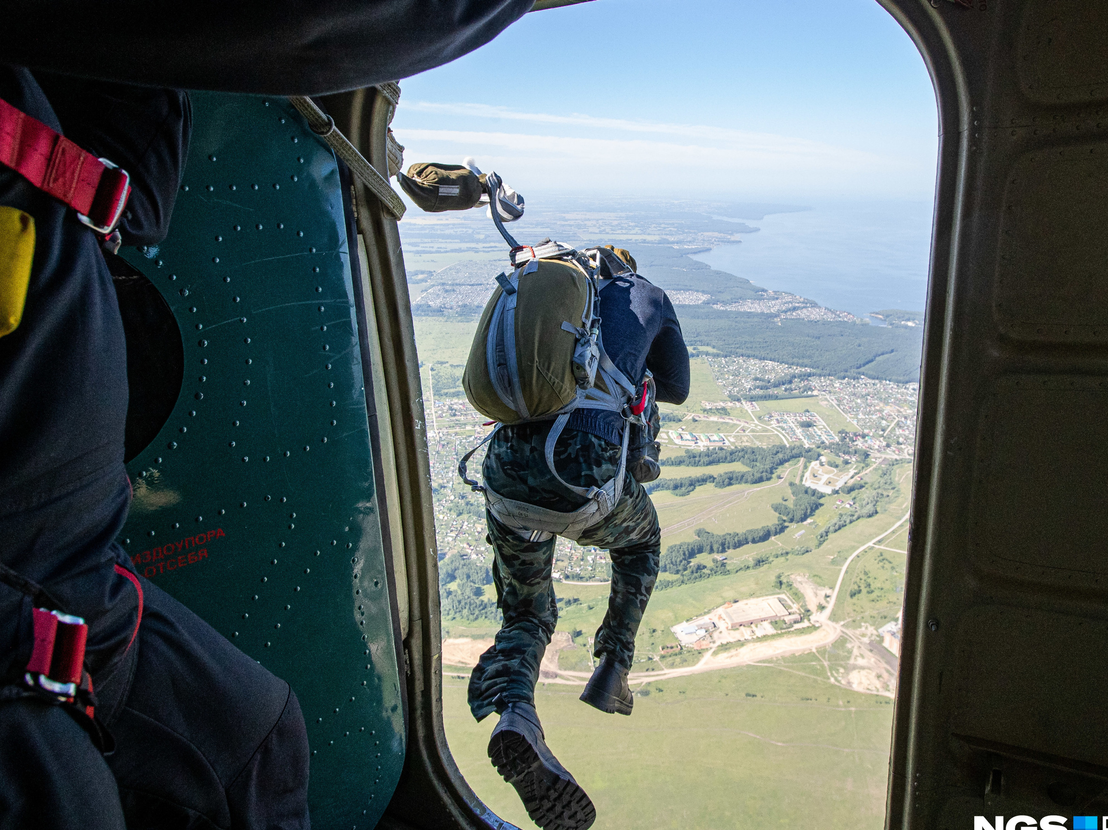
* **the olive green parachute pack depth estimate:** 1.82 metres
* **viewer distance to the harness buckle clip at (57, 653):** 0.70 metres
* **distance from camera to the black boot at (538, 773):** 1.88 metres
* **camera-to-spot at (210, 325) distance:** 1.25 metres
